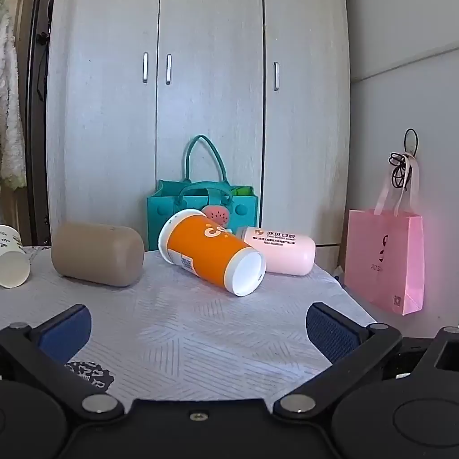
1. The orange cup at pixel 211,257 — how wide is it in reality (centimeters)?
My estimate is 7.1cm.
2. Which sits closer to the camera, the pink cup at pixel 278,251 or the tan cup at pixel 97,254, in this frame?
That's the tan cup.
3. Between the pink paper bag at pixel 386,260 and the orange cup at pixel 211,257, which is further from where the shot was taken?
The pink paper bag, by depth.
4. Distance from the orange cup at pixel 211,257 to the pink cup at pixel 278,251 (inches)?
4.1in or so.
